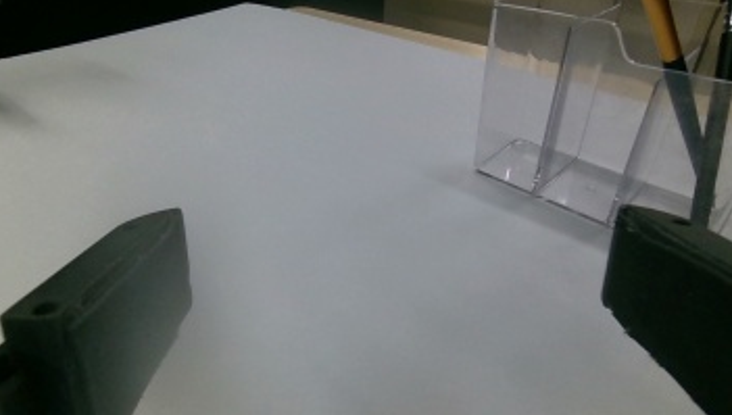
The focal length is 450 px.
the tan-tipped brush at <668, 19> to the point at <57, 153> dist:
0.37 metres
depth diff the point at <57, 153> - the tan-tipped brush at <668, 19>:
0.14 metres
camera range to the point at <63, 213>:
0.26 metres
